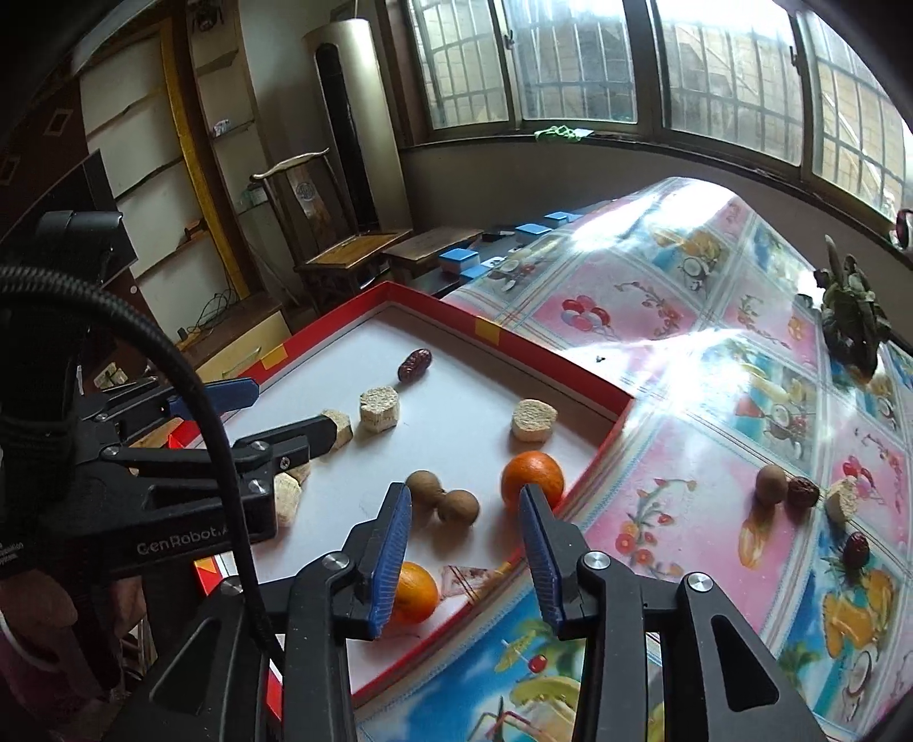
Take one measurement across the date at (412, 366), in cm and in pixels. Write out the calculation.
True span ≈ 3.1 cm
Endpoints: (400, 380), (429, 350)
Apparent span = √((429 - 400)² + (380 - 350)²) = 42 px
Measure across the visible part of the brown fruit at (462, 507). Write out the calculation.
True span ≈ 2.1 cm
Endpoints: (439, 503), (479, 510)
Apparent span = √((479 - 439)² + (510 - 503)²) = 41 px
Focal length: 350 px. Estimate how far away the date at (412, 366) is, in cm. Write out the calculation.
Depth = focal length · true span / apparent span = 350 · 3.1 / 42 = 25.8 cm
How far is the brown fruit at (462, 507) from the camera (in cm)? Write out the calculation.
Depth = focal length · true span / apparent span = 350 · 2.1 / 41 = 17.9 cm
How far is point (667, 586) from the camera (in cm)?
6.8
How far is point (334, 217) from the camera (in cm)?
150.2
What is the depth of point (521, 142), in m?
1.162
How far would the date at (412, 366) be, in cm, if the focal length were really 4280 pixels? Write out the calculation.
Depth = focal length · true span / apparent span = 4280 · 3.1 / 42 = 315.9 cm
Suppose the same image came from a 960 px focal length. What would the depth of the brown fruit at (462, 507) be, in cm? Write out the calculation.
Depth = focal length · true span / apparent span = 960 · 2.1 / 41 = 49.2 cm
